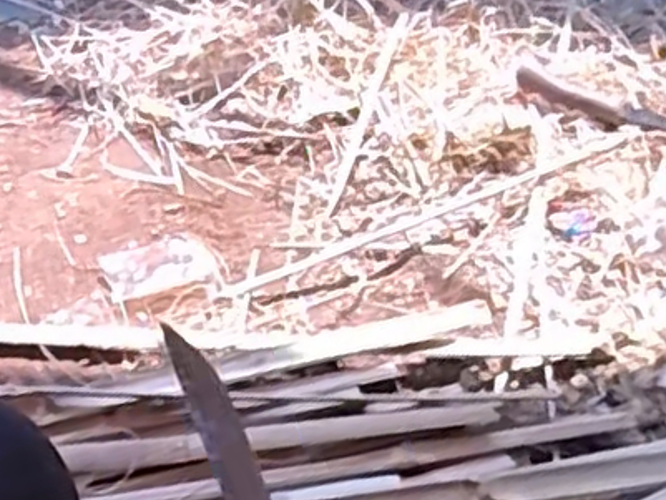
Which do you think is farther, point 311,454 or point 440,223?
point 440,223

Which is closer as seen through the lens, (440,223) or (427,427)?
(427,427)

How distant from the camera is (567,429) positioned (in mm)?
1027

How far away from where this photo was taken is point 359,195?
1.25 meters

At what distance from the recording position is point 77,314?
1042mm

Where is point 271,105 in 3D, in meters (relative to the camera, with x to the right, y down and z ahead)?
(-0.077, -0.181, 1.301)

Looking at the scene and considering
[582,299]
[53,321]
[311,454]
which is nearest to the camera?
[311,454]

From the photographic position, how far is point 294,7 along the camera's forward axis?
4.470ft

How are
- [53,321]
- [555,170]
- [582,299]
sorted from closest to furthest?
[53,321] < [582,299] < [555,170]

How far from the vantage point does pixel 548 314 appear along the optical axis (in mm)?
1144

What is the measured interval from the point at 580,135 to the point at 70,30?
2.228 feet

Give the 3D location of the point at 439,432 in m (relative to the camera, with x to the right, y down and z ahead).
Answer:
(0.095, 0.166, 0.980)

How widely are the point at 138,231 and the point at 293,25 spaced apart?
0.38 meters

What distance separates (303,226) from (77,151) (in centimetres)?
28.8

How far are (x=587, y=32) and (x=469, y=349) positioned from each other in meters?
0.57

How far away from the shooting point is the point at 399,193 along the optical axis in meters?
1.25

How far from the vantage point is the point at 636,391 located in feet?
3.51

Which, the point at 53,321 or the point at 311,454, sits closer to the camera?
the point at 311,454

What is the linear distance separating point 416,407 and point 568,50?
619 mm

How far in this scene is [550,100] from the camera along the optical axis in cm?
134.4

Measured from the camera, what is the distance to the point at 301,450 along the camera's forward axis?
93.4 centimetres

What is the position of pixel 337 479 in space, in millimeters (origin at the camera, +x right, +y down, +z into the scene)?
(3, 202, 937)

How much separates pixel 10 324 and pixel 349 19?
2.042 ft
